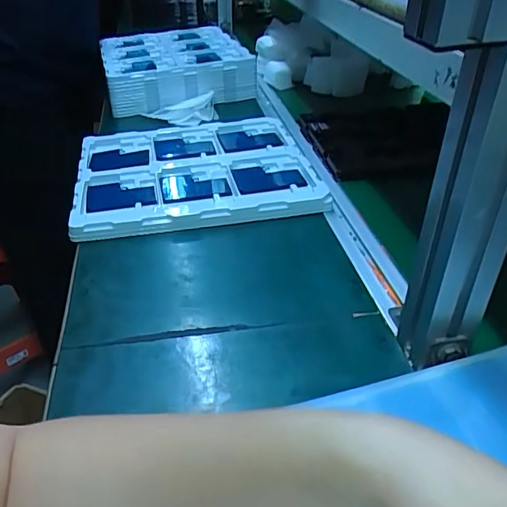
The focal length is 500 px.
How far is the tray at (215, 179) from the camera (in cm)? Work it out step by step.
Opposite edges: (69, 216), (327, 186)
Physical size ≈ 37.4 cm
Size in the image = √((327 − 69)² + (216 − 186)²) = 260 px
Distance from the camera = focal length × physical size / size in the image = 500 × 37.4 / 260 = 71.9 cm
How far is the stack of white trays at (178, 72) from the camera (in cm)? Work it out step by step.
Opposite edges: (106, 79), (255, 57)
Physical size ≈ 32.4 cm
Size in the image = √((255 − 106)² + (79 − 57)²) = 151 px
Distance from the camera = focal length × physical size / size in the image = 500 × 32.4 / 151 = 107.3 cm
